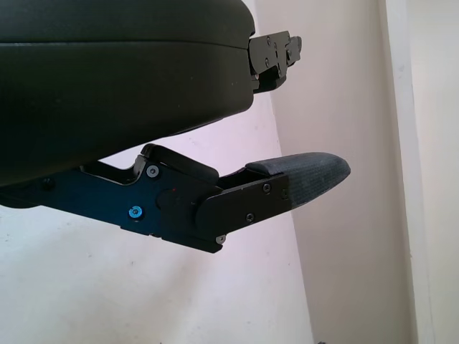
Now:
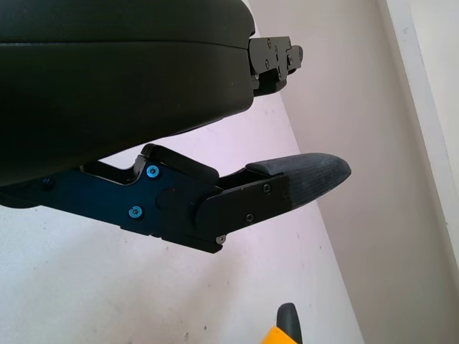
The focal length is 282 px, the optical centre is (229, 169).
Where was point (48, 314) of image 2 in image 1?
out of view
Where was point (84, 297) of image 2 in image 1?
[37, 312]
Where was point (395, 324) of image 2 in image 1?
[349, 343]
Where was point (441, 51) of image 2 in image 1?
[431, 93]
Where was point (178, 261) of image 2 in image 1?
[144, 275]
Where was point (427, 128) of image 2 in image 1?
[407, 164]
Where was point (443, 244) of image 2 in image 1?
[405, 274]
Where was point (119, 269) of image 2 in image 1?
[80, 283]
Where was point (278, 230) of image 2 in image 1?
[250, 245]
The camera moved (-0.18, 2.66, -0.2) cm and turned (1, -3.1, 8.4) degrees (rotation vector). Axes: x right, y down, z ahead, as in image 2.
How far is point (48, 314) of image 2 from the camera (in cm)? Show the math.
Match in image 1: out of view, so can't triangulate
Depth ~ 17.0 cm
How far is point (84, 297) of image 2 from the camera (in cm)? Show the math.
Match in image 1: (37, 312)
Lens distortion: small
Without the rotation = (37, 312) rotated by (-1, 3.1, -8.4) degrees = (79, 338)
Shift in y = 338 - 297 = 41 px
Pixels from centre = 338 - 169 = 169 px
Depth = (focal length * move down - pixels from centre * move ahead) / shift = (282 * 2.66 - 169 * (-0.2)) / 41 = (750.12 - (-33.8)) / 41 = 783.92 / 41 = 19.1 cm
